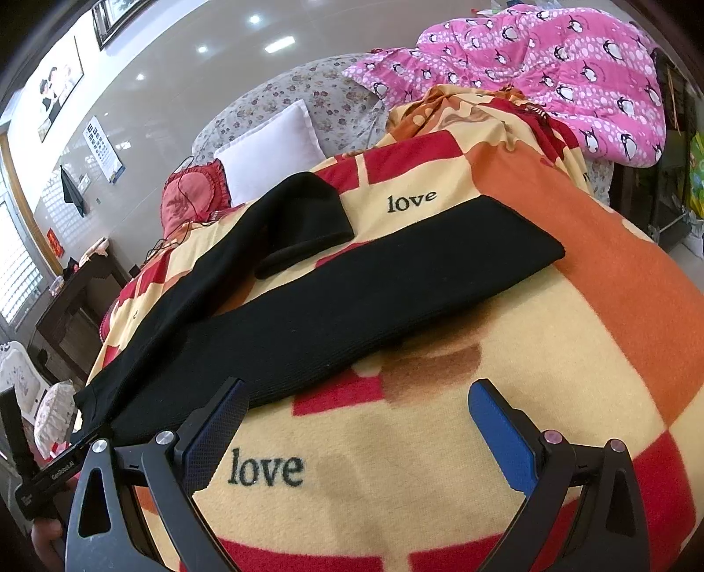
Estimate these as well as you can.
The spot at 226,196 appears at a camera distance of 84.7 centimeters.
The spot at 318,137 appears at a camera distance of 85.3 centimeters.
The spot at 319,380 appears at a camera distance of 15.9 centimeters.
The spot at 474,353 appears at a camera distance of 13.4 centimeters.
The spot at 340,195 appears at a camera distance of 31.6 centimeters.
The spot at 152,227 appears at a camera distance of 136.1 centimeters.
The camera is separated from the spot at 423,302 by 15.6 centimeters.
